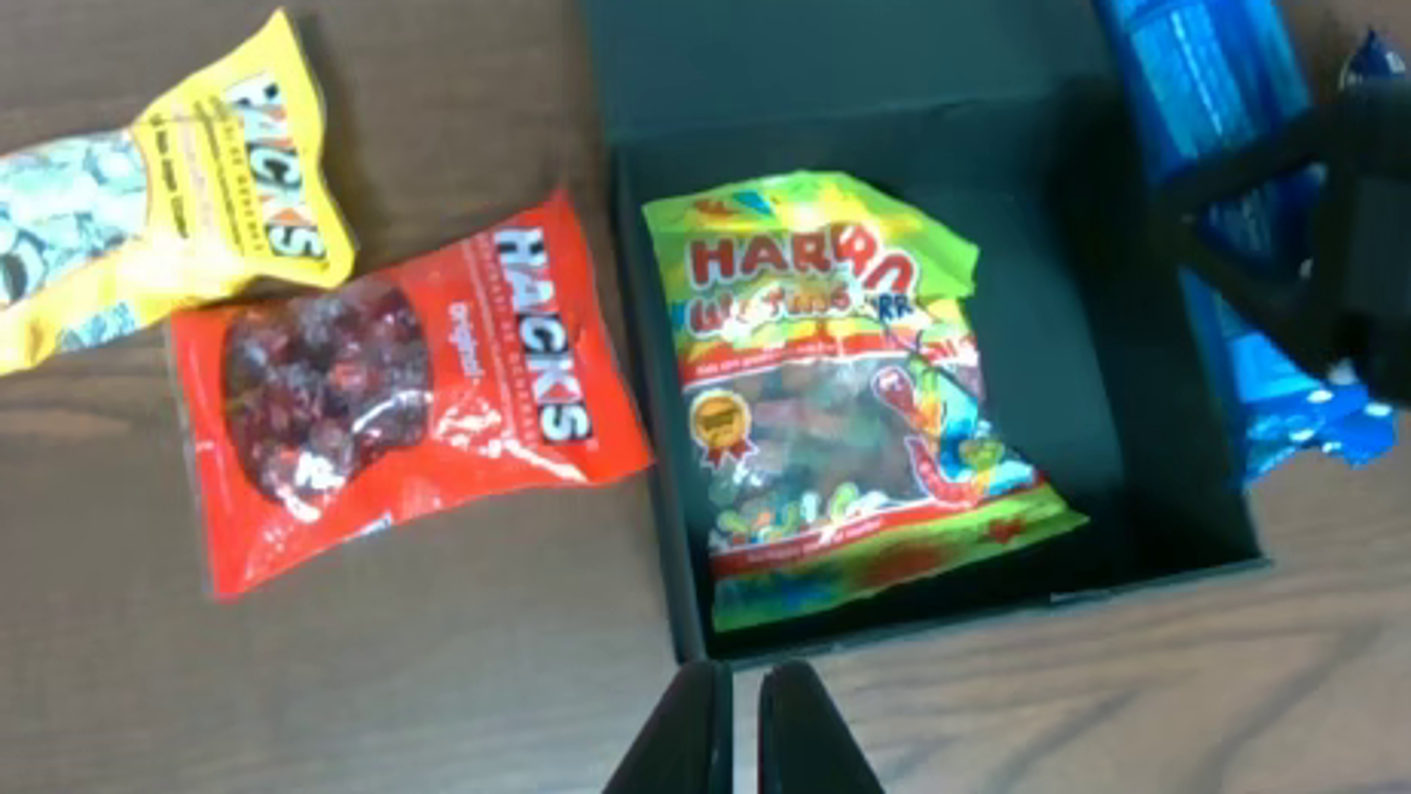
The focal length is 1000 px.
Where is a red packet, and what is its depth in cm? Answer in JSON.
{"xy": [398, 395], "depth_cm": 35.3}
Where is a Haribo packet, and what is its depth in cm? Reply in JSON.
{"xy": [871, 493], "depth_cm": 36.8}
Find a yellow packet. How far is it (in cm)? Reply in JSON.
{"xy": [105, 227], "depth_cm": 35.6}
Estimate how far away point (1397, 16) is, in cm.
48.5
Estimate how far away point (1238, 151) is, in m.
0.244
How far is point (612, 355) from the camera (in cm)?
37.4
